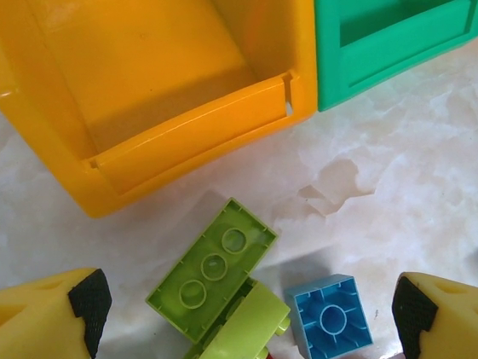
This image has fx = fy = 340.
**Does the distance from the fingertips to the lime brick near (215, 269), in a straight line, come to at most 40 mm? Answer yes or no.**
no

**Does the small square blue brick near (330, 316) lie more than 200 mm away from the gripper's fingertips in a direct line? Answer yes or no.**
no

